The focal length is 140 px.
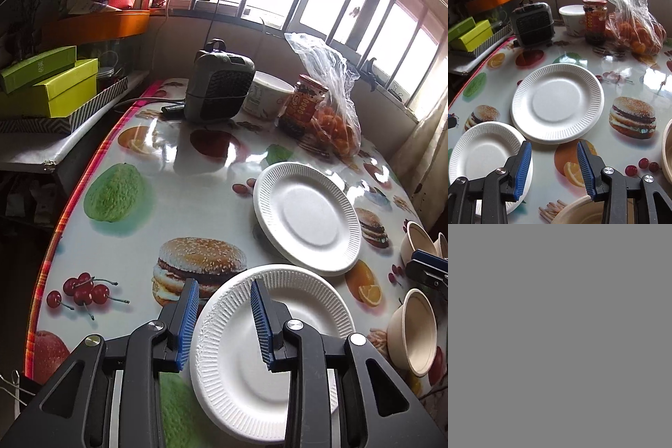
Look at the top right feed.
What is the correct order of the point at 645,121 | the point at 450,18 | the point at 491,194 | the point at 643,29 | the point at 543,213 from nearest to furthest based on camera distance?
the point at 491,194 → the point at 543,213 → the point at 645,121 → the point at 643,29 → the point at 450,18

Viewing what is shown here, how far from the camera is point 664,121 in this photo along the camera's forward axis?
21.0 cm

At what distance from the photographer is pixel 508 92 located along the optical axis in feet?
0.988

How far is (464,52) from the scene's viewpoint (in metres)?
0.448

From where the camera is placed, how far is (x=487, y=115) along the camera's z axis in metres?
0.274

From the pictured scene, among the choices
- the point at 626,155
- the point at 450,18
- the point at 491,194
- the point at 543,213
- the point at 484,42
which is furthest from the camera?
the point at 450,18

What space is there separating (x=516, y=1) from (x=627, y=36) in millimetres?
590

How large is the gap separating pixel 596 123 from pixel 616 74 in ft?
0.447

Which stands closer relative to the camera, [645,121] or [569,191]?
[569,191]

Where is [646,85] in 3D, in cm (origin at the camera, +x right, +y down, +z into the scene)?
(19.4, -5.8, 26.1)

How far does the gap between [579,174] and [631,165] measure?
8.3cm

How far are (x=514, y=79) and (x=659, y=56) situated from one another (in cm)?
42.3

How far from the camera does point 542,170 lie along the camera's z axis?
19.9cm

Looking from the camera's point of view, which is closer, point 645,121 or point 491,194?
point 491,194

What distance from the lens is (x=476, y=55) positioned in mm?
437

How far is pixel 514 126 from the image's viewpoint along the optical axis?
25.0 centimetres

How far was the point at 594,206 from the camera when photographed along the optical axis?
0.138 metres

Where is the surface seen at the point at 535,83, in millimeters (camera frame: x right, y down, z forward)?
(-53, -61, 286)

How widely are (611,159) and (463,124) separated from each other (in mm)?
322

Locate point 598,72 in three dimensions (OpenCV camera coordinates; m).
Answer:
(0.088, -0.089, 0.297)

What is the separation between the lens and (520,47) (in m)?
0.408

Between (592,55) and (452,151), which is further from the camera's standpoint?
(592,55)

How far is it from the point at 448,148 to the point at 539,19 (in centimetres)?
41.1
